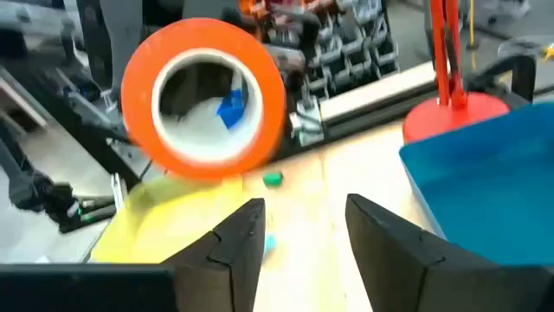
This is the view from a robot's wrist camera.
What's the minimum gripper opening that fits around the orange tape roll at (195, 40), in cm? Somewhere near 6.3 centimeters.
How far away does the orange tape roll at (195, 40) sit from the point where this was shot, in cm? It's about 10.2 centimeters away.
